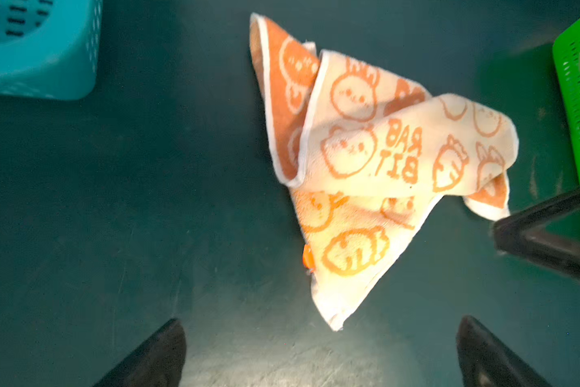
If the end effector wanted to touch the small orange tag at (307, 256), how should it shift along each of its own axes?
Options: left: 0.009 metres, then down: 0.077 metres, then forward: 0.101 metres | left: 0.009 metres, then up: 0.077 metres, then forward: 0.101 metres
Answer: left: 0.009 metres, then down: 0.077 metres, then forward: 0.101 metres
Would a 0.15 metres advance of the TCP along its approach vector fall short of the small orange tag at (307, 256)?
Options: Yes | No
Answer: No
